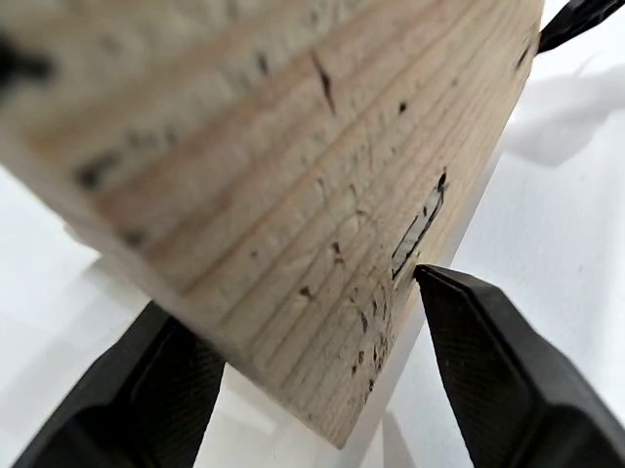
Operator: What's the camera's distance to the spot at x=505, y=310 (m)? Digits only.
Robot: 0.064
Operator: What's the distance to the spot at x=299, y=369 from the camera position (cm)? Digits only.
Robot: 6.4
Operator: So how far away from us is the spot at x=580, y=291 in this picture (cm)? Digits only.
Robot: 13.5
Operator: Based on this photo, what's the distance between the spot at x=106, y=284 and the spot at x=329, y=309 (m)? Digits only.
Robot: 0.191
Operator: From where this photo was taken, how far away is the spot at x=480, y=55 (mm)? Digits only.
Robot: 93
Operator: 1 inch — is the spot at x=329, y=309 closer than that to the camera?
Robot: Nope
